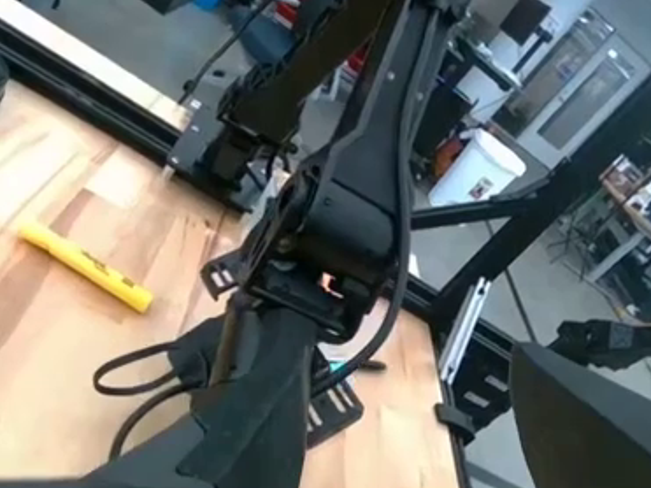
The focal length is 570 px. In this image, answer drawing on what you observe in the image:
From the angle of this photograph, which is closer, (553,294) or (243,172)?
(243,172)

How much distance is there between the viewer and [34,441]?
14.53 inches

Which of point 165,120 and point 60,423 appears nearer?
point 60,423

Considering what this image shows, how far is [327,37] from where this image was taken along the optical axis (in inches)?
21.09

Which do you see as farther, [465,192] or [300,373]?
[465,192]

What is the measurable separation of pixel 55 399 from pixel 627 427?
410 millimetres

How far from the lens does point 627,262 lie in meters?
4.82

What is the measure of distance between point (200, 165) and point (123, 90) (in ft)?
0.56

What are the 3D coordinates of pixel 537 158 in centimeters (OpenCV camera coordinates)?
(189.4, -75.6, 498.2)

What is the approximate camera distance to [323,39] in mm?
541

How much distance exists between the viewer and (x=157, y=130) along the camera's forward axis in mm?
727

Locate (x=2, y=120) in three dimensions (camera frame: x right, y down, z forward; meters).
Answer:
(-0.321, -0.123, 0.592)

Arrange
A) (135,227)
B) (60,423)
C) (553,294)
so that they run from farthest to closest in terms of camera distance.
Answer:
1. (553,294)
2. (135,227)
3. (60,423)

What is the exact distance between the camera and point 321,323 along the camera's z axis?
34.3 centimetres

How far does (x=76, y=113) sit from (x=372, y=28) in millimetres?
371

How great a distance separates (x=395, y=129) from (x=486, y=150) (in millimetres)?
3758

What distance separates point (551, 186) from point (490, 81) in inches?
145.75

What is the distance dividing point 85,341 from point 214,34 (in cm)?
381.1

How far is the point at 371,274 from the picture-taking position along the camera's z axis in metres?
0.34

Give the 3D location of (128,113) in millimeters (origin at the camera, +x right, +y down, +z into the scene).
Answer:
(-239, -159, 718)

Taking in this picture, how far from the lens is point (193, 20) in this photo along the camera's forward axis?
151.96 inches

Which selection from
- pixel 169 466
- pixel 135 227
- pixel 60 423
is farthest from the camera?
pixel 135 227

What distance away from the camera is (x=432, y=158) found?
14.330ft
